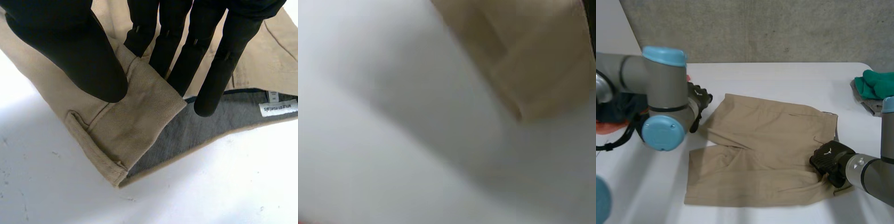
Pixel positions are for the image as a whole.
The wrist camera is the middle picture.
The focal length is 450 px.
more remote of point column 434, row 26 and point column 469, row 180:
point column 434, row 26
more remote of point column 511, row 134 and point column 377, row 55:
point column 377, row 55
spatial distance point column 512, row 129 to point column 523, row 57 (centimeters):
3.5
